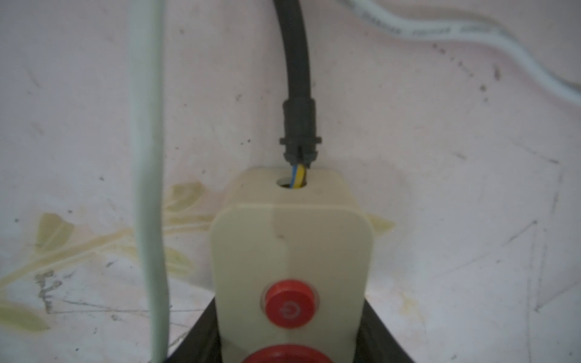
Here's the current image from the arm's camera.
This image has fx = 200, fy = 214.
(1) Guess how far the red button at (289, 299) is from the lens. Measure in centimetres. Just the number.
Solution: 6.5
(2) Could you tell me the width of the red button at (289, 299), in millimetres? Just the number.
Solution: 17
